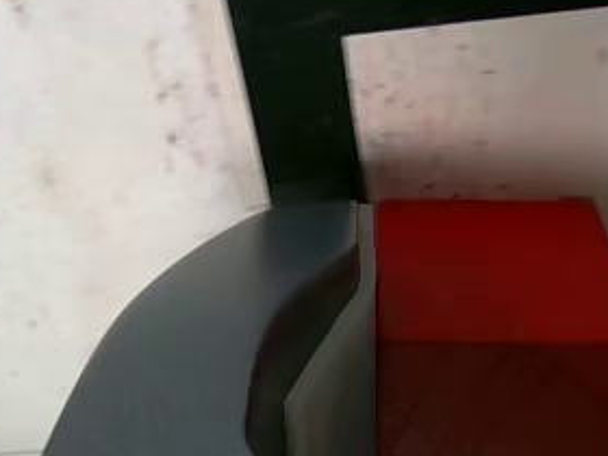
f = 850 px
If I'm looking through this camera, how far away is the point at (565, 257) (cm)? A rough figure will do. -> 14
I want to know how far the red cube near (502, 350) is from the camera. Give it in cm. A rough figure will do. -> 12
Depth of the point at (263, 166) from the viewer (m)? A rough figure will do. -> 0.15
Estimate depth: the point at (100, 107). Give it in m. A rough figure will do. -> 0.15
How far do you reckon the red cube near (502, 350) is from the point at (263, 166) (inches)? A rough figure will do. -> 2
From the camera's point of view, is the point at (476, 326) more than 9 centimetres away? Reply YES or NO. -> YES
